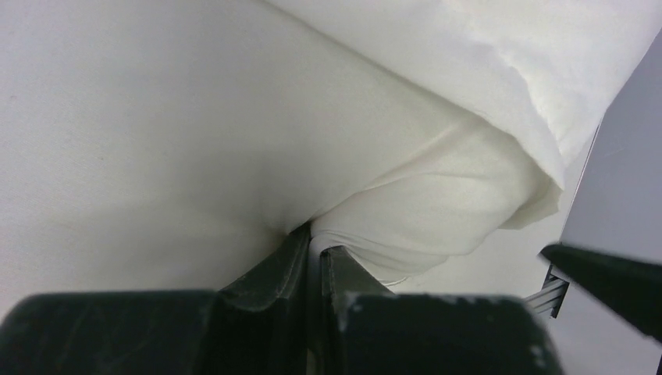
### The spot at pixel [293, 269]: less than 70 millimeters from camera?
No

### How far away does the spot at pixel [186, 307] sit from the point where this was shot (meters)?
0.033

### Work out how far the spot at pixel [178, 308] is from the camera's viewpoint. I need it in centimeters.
3.2

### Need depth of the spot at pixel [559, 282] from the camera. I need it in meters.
0.701

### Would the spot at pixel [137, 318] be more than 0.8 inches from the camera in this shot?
Yes

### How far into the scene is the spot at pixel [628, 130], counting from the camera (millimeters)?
566

